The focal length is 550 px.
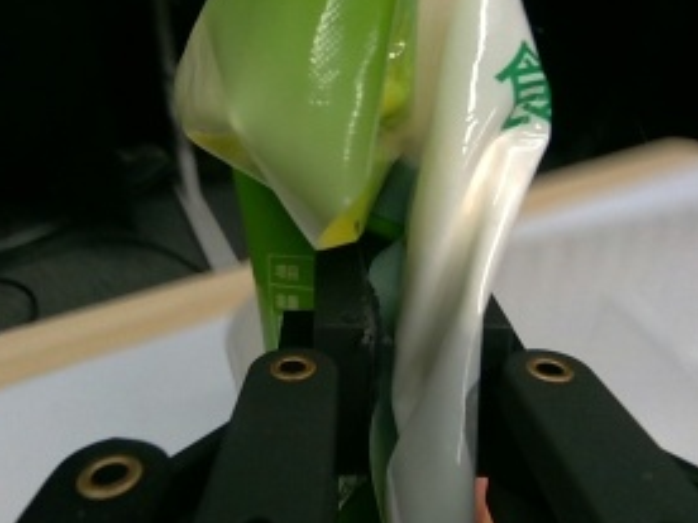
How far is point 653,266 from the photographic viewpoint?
0.331 metres

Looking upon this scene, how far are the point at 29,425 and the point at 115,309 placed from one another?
3.60 inches

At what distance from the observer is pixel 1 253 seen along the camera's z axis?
1.443 m

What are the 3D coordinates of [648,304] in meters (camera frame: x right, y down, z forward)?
(0.165, 0.024, 0.304)

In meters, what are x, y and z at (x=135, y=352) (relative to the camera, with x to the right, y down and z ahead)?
(-0.106, 0.045, 0.272)

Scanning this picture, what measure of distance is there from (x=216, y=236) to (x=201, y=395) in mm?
1278

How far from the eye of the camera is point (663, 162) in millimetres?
465

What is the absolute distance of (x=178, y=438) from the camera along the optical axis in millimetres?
234

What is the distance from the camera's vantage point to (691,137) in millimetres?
1391

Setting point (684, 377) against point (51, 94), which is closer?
point (684, 377)

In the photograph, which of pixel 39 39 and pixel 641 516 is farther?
pixel 39 39

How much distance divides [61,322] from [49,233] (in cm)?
134.8

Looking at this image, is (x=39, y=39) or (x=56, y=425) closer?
(x=56, y=425)

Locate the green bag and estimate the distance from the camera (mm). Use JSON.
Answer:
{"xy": [373, 97], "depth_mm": 84}

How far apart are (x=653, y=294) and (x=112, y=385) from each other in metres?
0.290

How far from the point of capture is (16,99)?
1.192 metres

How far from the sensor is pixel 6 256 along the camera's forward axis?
1.438 meters

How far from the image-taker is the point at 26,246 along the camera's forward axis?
1.470 meters
